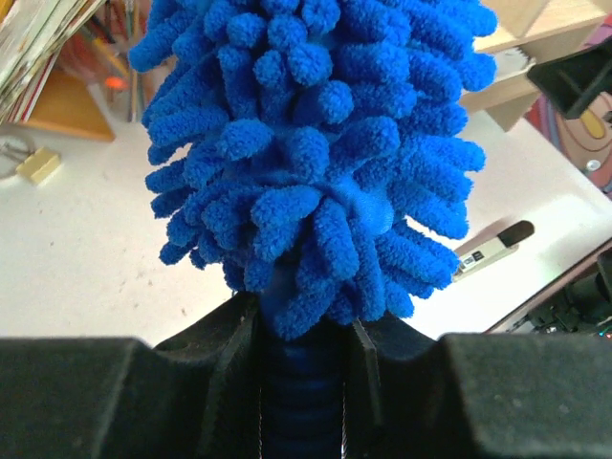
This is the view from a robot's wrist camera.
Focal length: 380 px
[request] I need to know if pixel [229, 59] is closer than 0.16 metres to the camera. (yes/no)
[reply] Yes
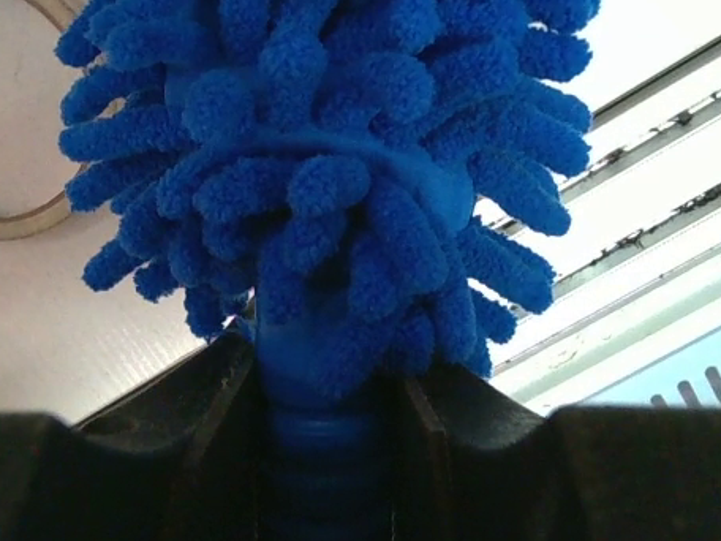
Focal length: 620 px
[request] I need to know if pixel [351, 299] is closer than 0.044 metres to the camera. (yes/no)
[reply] No
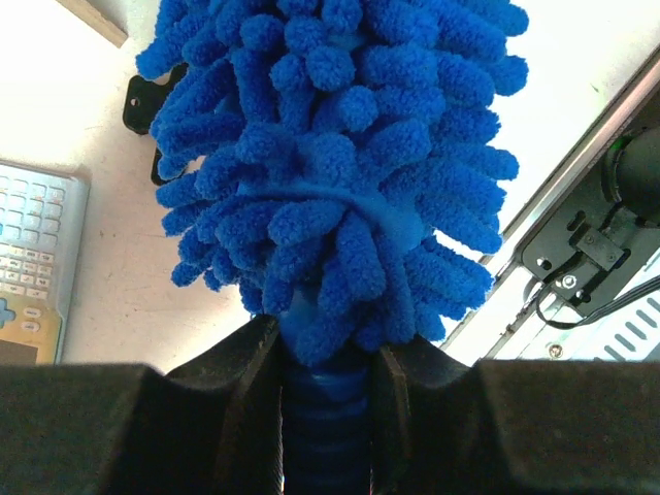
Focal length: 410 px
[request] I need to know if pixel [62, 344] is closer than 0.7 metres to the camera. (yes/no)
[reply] Yes
